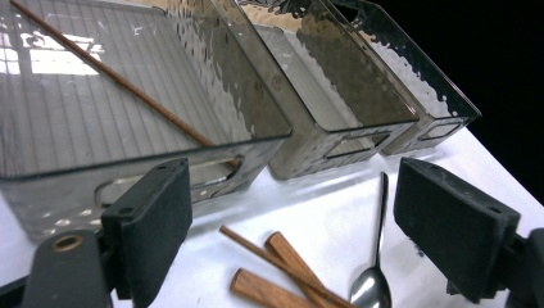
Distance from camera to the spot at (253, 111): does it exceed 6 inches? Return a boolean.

true

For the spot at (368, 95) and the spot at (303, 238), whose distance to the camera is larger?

the spot at (368, 95)

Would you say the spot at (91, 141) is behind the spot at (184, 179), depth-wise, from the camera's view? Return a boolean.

true

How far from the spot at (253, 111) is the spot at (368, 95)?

7.4 inches

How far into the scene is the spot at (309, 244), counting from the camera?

9.2 inches

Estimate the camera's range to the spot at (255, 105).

8.6 inches

